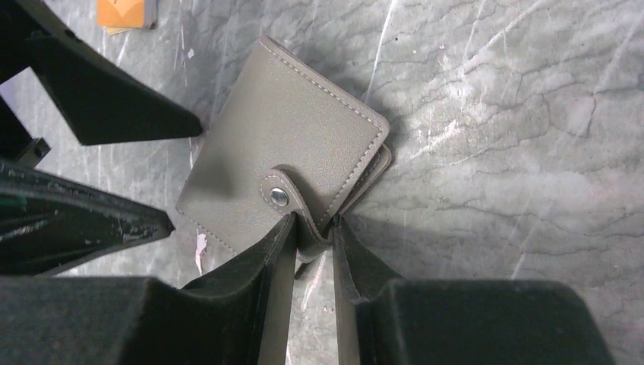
Prompt: What advance is still needed to bring the fingertips level with the taupe-grey card holder at (x=294, y=144)?
Response: Still 2.1 cm.

Prompt: Are you pointing at the taupe-grey card holder at (x=294, y=144) closely enough that the miss is under 4.3 cm?
Response: yes

